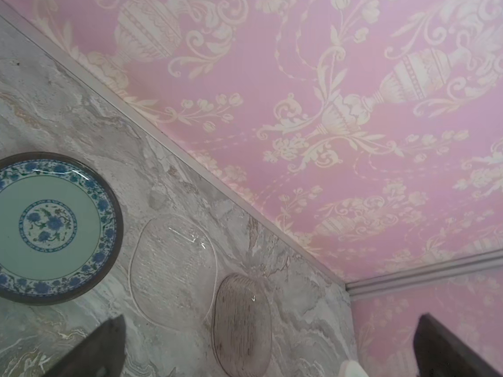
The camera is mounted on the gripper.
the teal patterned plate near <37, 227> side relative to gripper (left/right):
Left.
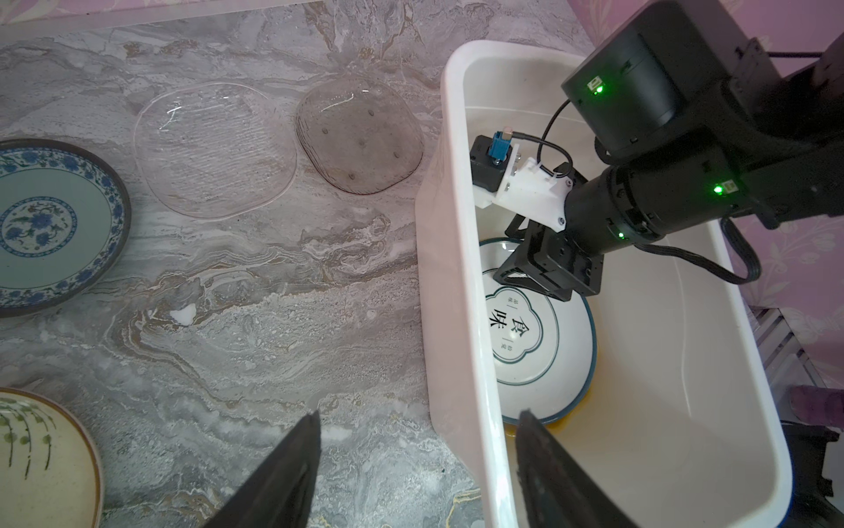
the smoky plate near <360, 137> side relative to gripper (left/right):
Left.
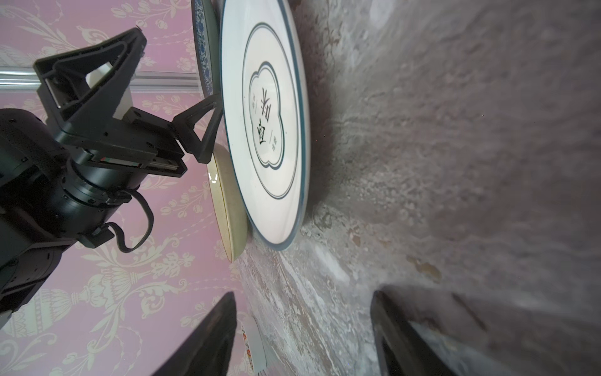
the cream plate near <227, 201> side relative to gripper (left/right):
Left.
